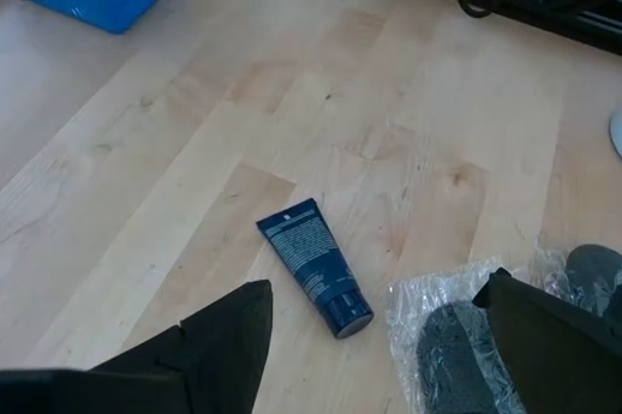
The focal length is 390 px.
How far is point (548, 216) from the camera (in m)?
0.304
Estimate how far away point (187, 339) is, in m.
0.069
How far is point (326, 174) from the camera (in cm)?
30.4
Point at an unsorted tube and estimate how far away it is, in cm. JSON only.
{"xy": [314, 267], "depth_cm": 25.1}
